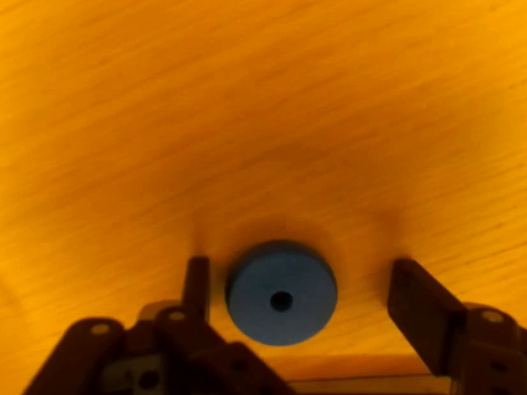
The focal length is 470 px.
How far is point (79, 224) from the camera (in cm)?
16.0
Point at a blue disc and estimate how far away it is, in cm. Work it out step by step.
Location: (281, 288)
Edge pixels: (226, 293), (336, 293)
Size in the image = 336 - 226 = 110 px
Actual size ≈ 3.8 cm
Depth = focal length * actual size / size in the image = 470 * 3.8 / 110 = 16.2 cm
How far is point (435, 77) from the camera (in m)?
0.142
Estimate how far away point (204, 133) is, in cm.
14.9
